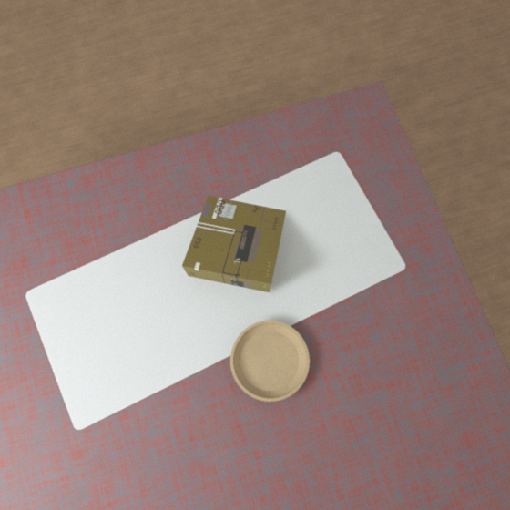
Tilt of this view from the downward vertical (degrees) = 15
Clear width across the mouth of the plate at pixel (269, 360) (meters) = 0.12
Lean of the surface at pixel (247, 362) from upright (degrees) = 90
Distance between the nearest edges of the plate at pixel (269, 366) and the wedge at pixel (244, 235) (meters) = 0.05
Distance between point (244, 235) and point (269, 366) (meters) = 0.23
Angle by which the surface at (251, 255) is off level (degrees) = 26
